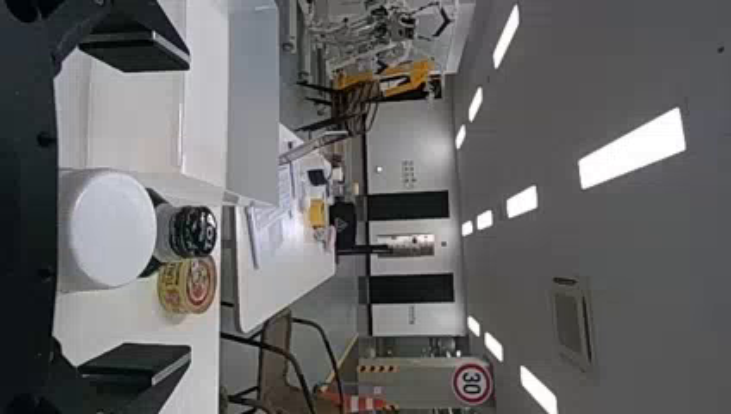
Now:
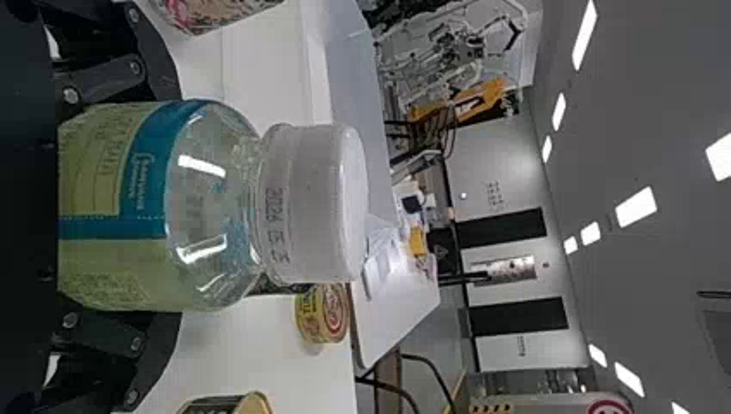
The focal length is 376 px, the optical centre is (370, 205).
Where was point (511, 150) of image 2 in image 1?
[428, 132]
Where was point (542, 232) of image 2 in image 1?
[445, 213]
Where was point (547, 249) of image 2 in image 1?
[447, 229]
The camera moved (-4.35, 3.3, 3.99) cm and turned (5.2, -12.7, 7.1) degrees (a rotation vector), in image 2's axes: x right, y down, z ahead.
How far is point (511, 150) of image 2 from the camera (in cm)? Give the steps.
Same point in image 1: (428, 132)
Lens distortion: small
Corrected for the turn = (428, 132) rotated by (-5.2, 12.7, -7.1) degrees = (508, 152)
Parallax in x = 508 − 511 = -3 px, too small to triangulate
Estimated depth ≈ 723.2 cm
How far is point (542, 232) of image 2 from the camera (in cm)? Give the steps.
Same point in image 1: (445, 213)
Lens distortion: small
Corrected for the turn = (445, 213) rotated by (-5.2, 12.7, -7.1) degrees = (540, 234)
Parallax in x = 540 − 542 = -2 px, too small to triangulate
Estimated depth ≈ 691.4 cm
